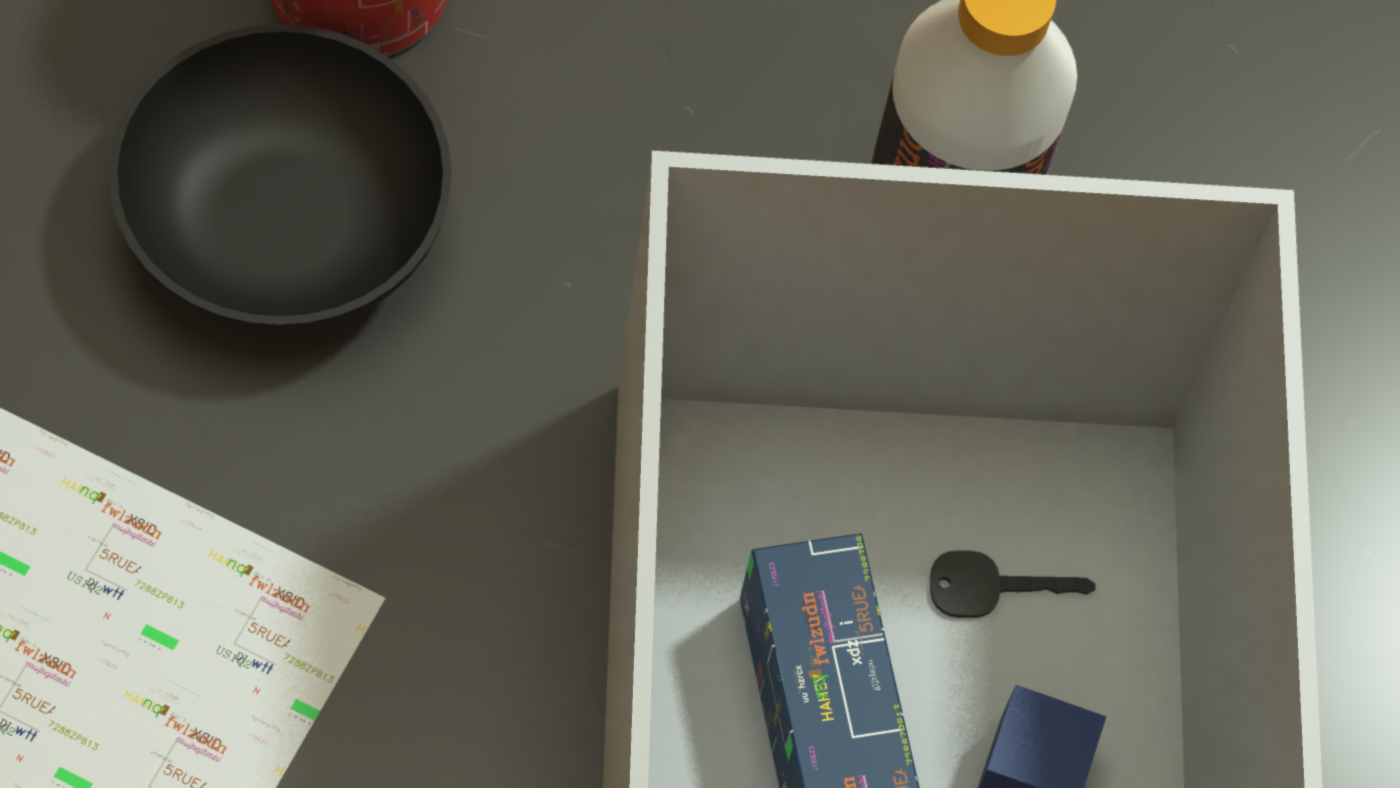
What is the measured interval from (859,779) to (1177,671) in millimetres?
137

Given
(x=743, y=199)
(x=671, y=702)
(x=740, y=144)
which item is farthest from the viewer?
(x=740, y=144)

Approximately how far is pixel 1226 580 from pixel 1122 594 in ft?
0.268

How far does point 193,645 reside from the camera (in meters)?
1.249

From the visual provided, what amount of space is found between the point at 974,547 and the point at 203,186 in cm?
29.9

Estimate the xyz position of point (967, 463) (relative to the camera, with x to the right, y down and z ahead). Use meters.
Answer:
(0.093, 0.024, 1.298)

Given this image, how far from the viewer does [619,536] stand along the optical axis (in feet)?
4.016

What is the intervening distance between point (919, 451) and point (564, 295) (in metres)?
0.137

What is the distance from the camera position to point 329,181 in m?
1.323

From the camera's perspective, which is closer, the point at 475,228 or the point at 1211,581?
the point at 1211,581

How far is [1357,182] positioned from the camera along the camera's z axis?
1.362 meters

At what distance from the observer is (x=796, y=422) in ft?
4.263

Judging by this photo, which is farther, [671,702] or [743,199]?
[671,702]

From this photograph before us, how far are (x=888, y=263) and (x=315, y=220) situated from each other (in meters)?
0.228

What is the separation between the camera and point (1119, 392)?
1285 mm

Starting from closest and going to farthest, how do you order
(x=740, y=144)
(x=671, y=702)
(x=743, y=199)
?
(x=743, y=199)
(x=671, y=702)
(x=740, y=144)

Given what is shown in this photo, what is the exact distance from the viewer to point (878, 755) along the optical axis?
3.942ft

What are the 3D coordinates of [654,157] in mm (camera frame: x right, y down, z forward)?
(-14, -73, 1149)

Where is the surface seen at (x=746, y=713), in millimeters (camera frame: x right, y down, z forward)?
(16, 107, 1252)

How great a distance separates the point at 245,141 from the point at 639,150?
14.1 cm

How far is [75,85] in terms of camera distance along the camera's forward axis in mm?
1336

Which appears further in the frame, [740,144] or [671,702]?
[740,144]

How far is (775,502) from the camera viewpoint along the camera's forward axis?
4.218ft
